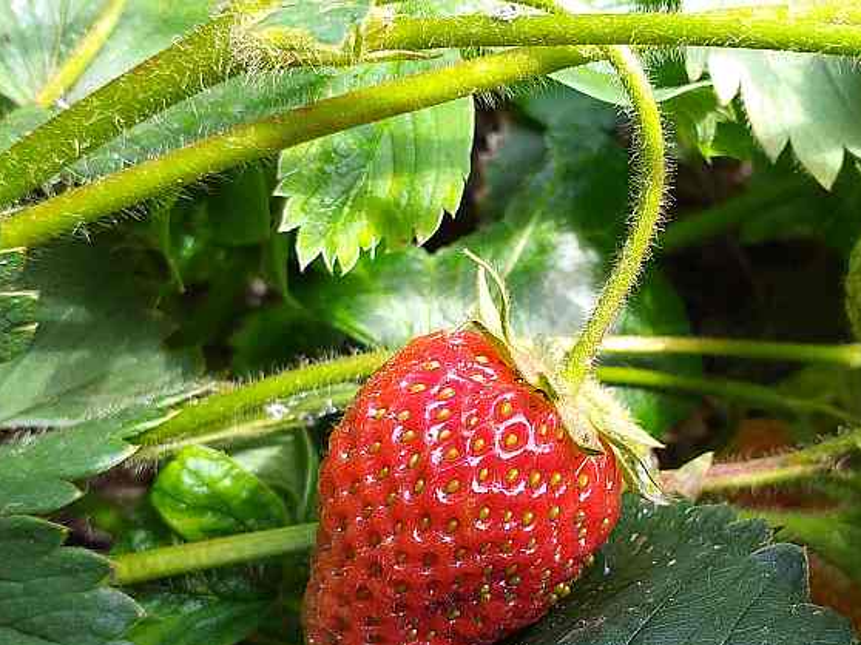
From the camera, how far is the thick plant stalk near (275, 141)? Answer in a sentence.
Relative to the camera, the thick plant stalk near (275, 141) sits at a depth of 7.7 inches.
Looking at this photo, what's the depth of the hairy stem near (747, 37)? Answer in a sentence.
The camera sees the hairy stem near (747, 37) at a depth of 7.0 inches.
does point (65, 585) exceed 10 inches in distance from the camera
No
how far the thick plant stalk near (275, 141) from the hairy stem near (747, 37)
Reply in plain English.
Straight-line distance, the thick plant stalk near (275, 141) to the hairy stem near (747, 37): 1.9 inches.
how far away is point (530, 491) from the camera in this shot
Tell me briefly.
The camera sees point (530, 491) at a depth of 7.2 inches.
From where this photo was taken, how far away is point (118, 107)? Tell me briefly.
The camera sees point (118, 107) at a depth of 7.7 inches.
